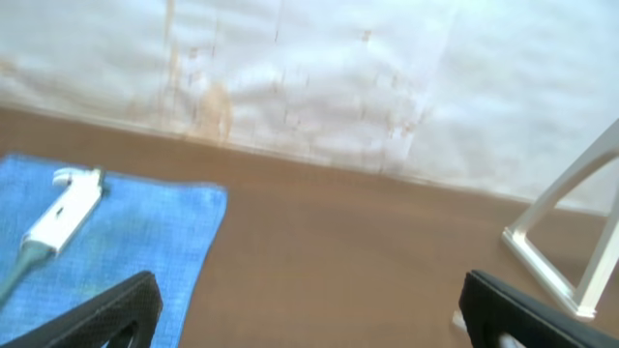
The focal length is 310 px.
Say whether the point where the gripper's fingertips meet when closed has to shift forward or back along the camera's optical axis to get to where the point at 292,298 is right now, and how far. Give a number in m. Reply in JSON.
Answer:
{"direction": "forward", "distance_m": 0.228}

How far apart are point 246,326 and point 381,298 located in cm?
15.5

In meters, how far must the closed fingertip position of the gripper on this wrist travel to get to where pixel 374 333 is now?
0.25

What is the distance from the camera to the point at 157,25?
1.741 feet

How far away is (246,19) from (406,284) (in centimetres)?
48.1

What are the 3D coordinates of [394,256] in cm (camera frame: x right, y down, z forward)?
(12.3, 11.0, 42.3)

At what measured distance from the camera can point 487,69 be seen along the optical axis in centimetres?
58.0

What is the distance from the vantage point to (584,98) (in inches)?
24.00

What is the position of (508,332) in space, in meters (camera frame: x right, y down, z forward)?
(0.045, 0.035, 0.069)

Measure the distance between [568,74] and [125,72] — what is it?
0.82 meters

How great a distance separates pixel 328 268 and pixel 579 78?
2.029 feet

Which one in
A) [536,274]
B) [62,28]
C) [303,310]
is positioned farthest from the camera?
[62,28]

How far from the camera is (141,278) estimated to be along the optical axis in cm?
9.3

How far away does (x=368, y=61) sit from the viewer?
56.7 centimetres

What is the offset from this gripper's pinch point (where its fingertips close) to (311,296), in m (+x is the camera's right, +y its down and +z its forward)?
(0.009, 0.093, 0.236)

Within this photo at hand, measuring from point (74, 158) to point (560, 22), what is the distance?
842 millimetres

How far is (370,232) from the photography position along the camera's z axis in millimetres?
462

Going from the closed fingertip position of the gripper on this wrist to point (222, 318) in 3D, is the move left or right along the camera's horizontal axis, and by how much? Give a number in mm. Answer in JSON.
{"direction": "left", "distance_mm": 74}

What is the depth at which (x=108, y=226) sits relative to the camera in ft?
1.17

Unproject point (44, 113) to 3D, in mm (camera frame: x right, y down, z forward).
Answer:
(-485, -116, 582)

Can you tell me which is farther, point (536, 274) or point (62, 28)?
point (62, 28)

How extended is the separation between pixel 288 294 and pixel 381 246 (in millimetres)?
165

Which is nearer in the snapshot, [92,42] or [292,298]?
[292,298]

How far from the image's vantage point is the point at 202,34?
1.769 feet

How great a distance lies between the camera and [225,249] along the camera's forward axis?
367mm

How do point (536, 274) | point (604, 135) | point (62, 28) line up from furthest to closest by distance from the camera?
point (62, 28) > point (536, 274) > point (604, 135)

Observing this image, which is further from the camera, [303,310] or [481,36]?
[481,36]
